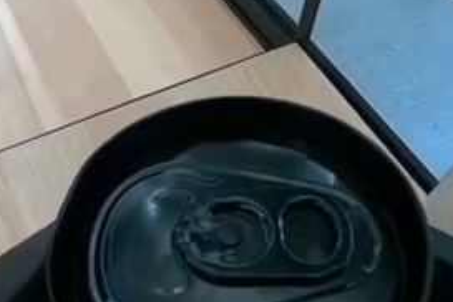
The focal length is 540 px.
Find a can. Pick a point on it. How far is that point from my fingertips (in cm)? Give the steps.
Where the fingertips would meet: pixel (227, 249), depth ≈ 10.9 cm
Can: pixel (238, 264), depth ≈ 8.5 cm
Forward = object depth − fingertip depth = 8.5 − 10.9 = -2.4 cm
Right of the fingertips ≈ -0.1 cm
Down from the fingertips ≈ -0.2 cm
Distance = √(forward² + right² + down²) = √((-2.4)² + (-0.1)² + (-0.2)²) = 2.4 cm
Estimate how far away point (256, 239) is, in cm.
8.8
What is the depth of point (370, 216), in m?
0.091
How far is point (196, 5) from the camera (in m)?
0.398
